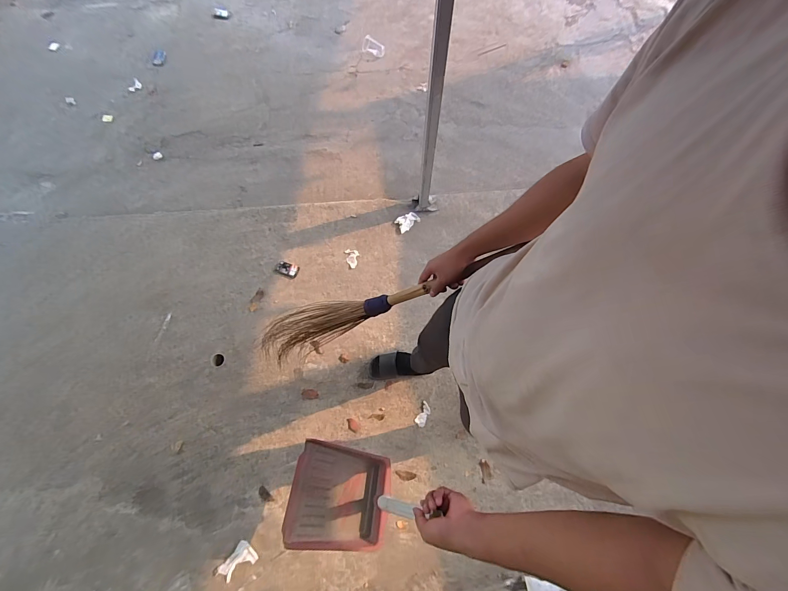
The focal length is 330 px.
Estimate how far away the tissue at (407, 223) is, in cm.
161.6
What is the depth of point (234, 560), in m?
1.198
